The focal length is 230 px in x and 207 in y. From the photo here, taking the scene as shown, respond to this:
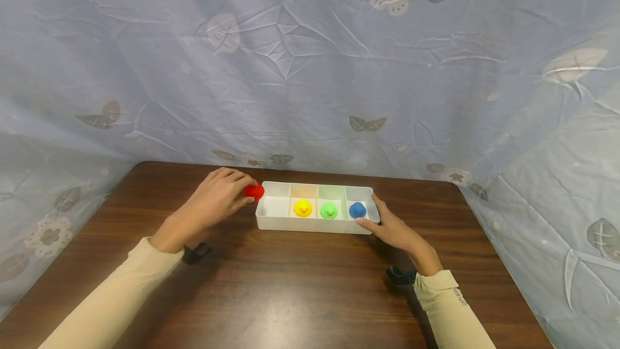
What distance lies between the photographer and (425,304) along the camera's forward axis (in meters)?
0.409

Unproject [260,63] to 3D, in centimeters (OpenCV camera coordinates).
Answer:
(-9.4, -23.2, 44.4)

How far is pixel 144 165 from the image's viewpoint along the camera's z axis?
2.356 feet

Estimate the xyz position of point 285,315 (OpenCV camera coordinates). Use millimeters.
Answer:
(-47, 299, 443)

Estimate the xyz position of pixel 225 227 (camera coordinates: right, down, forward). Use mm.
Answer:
(-204, 143, 561)

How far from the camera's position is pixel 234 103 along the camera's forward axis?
1.711ft

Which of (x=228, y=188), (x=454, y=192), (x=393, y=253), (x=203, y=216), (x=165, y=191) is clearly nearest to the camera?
(x=203, y=216)

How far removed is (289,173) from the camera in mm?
754

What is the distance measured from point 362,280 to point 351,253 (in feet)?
0.224

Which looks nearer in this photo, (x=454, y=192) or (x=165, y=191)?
(x=165, y=191)

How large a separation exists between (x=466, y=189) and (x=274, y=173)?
59.4 cm

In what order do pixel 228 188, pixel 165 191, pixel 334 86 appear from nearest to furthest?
pixel 228 188
pixel 334 86
pixel 165 191

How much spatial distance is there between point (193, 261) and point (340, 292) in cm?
29.6

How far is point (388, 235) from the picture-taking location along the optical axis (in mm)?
486

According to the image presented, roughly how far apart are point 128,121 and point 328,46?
0.512 meters

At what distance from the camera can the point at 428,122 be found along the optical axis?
0.564 m

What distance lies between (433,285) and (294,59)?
0.514 meters

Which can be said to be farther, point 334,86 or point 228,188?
point 334,86

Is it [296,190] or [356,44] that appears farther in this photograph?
[296,190]

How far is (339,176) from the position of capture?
0.754m

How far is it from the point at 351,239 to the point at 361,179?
9.64 inches

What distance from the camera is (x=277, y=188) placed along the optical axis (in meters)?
0.615

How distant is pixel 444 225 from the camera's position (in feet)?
2.075
